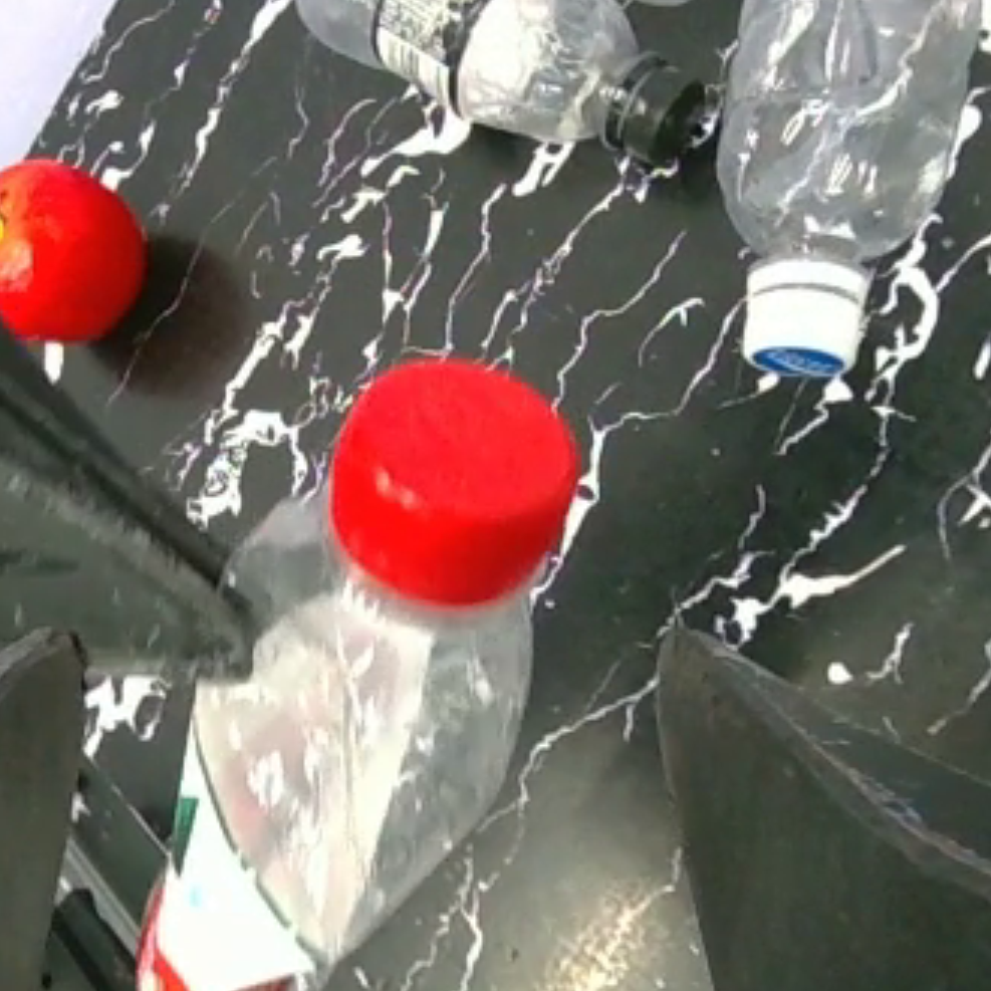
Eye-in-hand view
[request] If a radar at the camera scanned the scene, which of the bottle near column 347, row 766 or the white cap near column 802, row 305 would give the longer echo delay? Return JSON.
[reply] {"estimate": "the white cap"}
[request] Listing the red cap near column 453, row 474 and the white cap near column 802, row 305 by position from left to right, someone accidentally reversed the order. Which ended up last, the white cap near column 802, row 305 or the red cap near column 453, row 474? Return JSON.
[reply] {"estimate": "the red cap"}
[request] Which direction, right or left from the camera's perspective, does the red cap near column 453, row 474 travel if someone pushes it directly away from the white cap near column 802, row 305? Return JSON.
[reply] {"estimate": "left"}
[request] A helper must lay a rope straight from the camera to one object. Which requires the shortest rope, the white cap near column 802, row 305 or the red cap near column 453, row 474? Return JSON.
[reply] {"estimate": "the red cap"}
